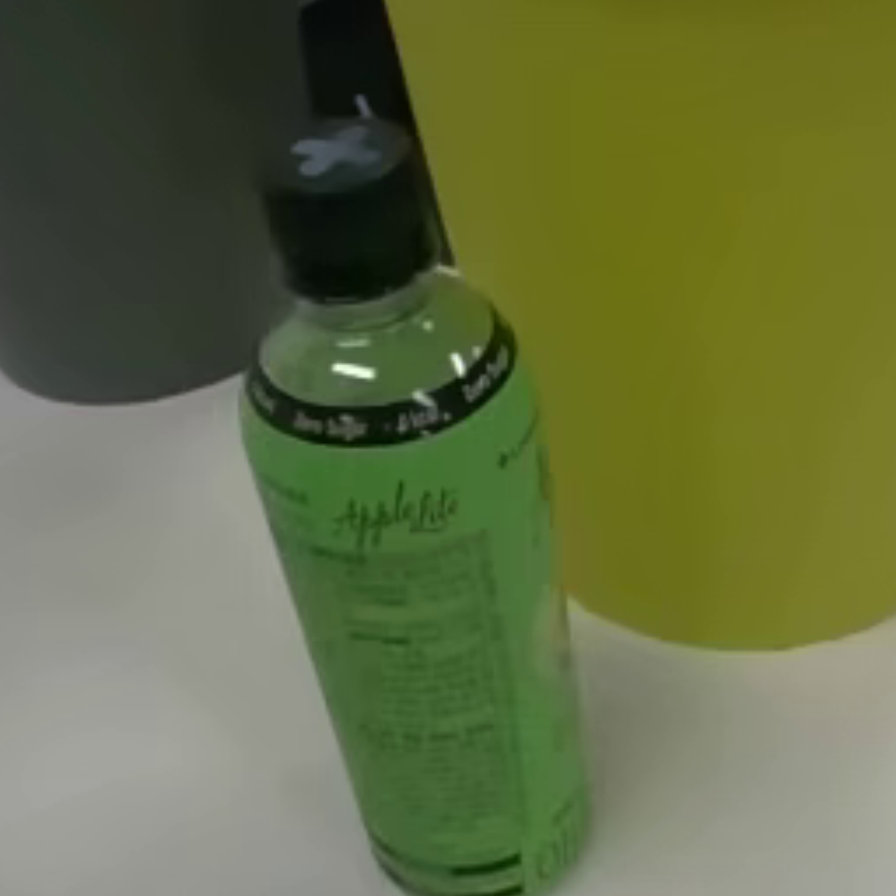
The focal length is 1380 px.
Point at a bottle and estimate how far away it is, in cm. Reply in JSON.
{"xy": [393, 449], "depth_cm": 26.5}
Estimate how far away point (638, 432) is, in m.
0.38
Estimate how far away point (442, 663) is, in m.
0.30
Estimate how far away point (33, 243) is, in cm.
51.5
